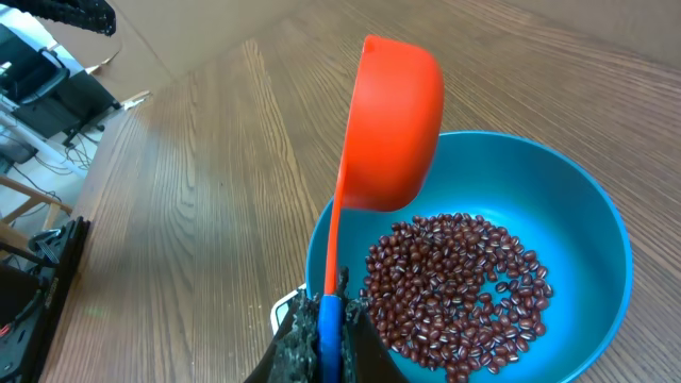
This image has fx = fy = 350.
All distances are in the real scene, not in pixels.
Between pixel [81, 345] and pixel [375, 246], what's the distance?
38.0 cm
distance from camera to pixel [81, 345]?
40.0 cm
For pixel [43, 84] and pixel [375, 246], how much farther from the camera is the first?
299.1 cm
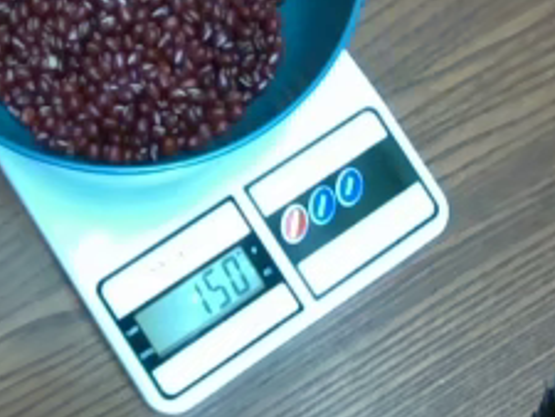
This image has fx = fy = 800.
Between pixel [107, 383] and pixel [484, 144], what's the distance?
20.0 cm
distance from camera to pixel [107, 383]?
33.4 cm
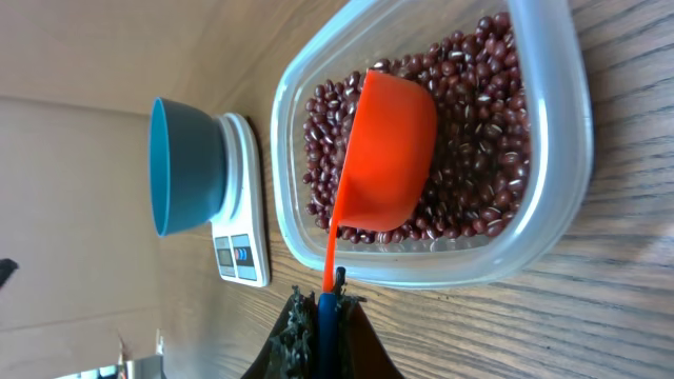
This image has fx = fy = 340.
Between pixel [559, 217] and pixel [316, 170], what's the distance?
13.2 cm
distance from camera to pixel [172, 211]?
35.6 cm
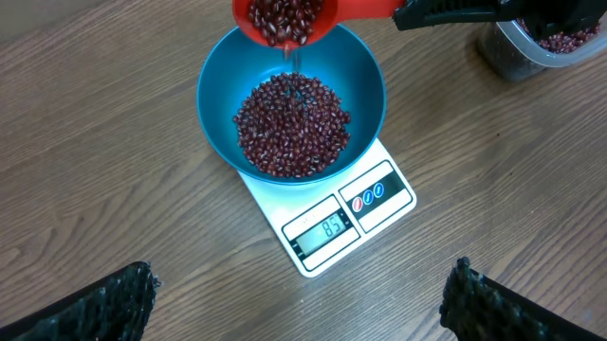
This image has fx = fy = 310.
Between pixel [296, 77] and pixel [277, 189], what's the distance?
12.5 cm
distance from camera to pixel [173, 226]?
33.8 cm
